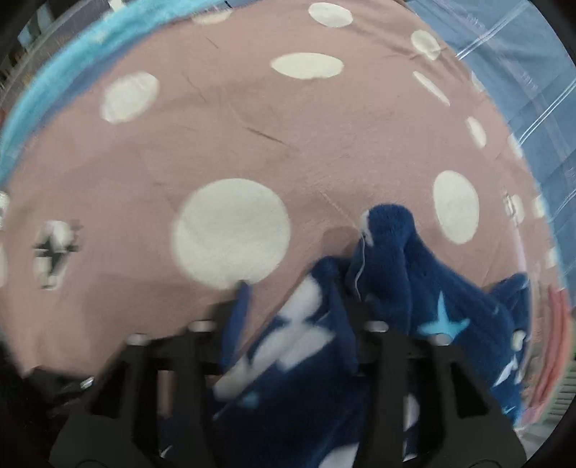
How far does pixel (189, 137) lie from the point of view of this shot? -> Pixel (189, 137) sits about 15.6 cm away.
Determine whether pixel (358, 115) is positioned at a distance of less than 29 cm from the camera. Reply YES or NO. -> YES
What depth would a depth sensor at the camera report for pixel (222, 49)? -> Roughly 18.5 cm from the viewpoint.
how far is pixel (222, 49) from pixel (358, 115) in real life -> ~17.3 cm
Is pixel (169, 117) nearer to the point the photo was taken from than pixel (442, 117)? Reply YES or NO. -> YES
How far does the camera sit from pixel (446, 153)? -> Roughly 18.8 cm from the viewpoint.
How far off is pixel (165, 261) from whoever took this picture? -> That's 13.4 cm.
